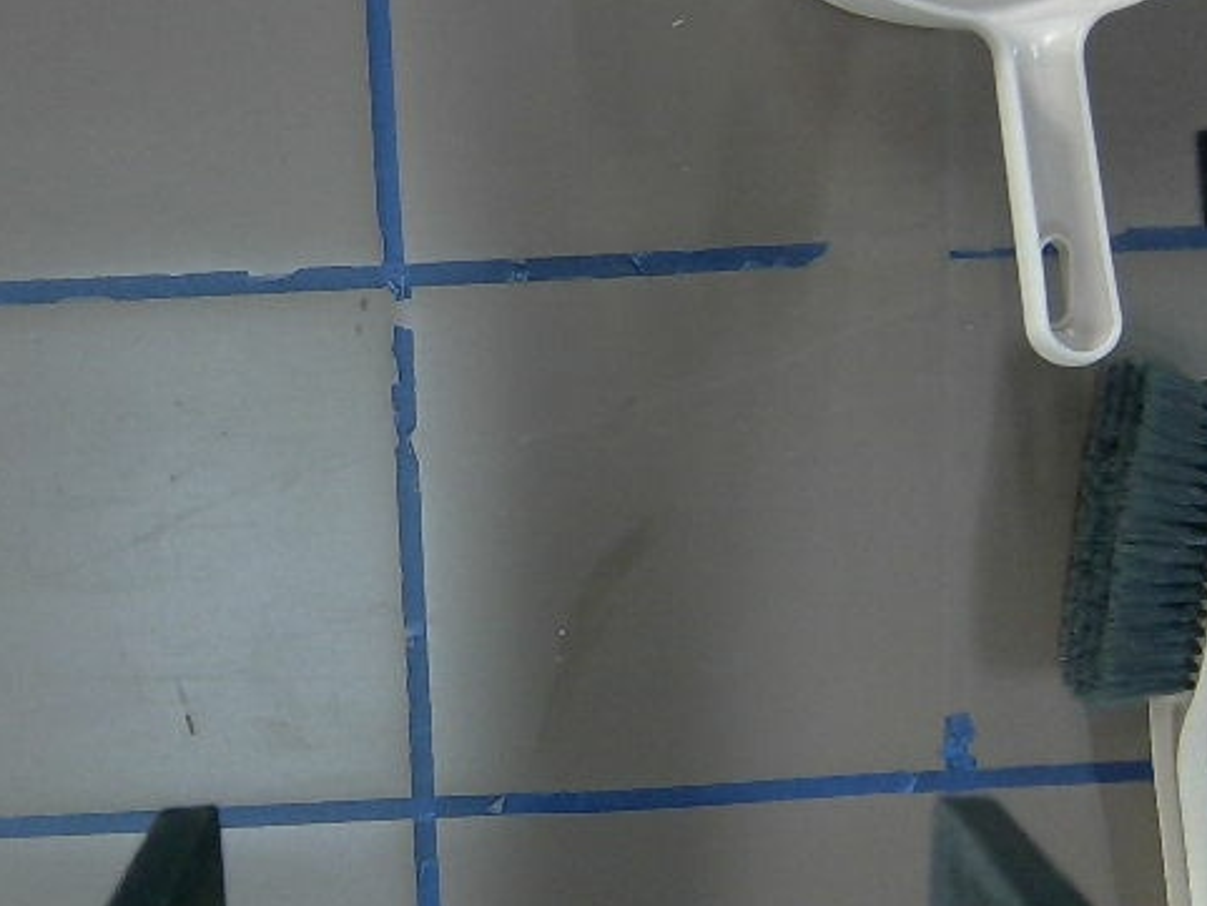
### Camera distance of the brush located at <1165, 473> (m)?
About 0.495 meters

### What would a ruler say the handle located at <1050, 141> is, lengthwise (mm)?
About 128 millimeters

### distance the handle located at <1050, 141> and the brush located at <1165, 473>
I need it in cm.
About 15.8 centimeters

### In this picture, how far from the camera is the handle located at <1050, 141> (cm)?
About 44.4 centimeters

